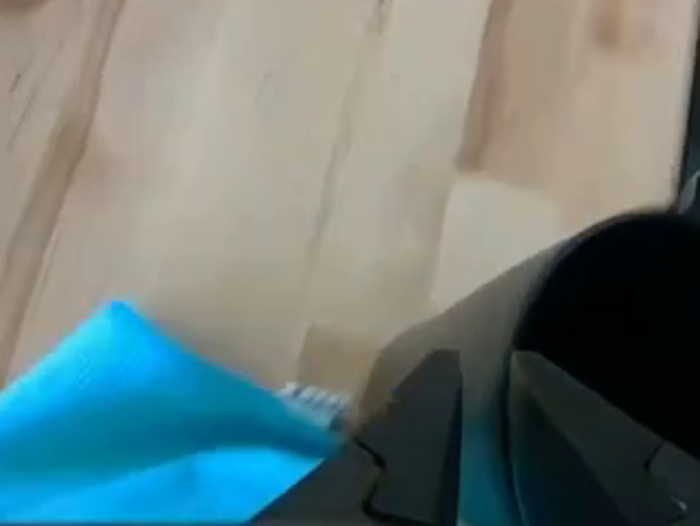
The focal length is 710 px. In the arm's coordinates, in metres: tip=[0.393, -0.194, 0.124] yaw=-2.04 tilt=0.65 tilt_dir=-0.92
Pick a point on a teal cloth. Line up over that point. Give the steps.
Teal cloth: pixel (127, 439)
Where the gripper would land: (341, 406)
Gap right in the image ≈ -0.062 m
Gap up in the image ≈ -0.010 m
Image right, in the arm's axes = (cos(yaw), sin(yaw)) = (cos(-2.04), sin(-2.04)) = (-0.452, -0.892)
Image up, in the arm's axes = (-sin(yaw), cos(yaw)) = (0.892, -0.452)
Move = gap right × image right + gap up × image up = -0.062 × (-0.452, -0.892) + (-0.010) × (0.892, -0.452) = (0.019, 0.060) m
Target = tip + move = (0.393, -0.194) + (0.019, 0.060) = (0.412, -0.134) m
Distance to move = √(0.019² + 0.060²) = 0.063 m
Lined up before moving (within 0.02 m)? 0.063 ≥ 0.02, so no
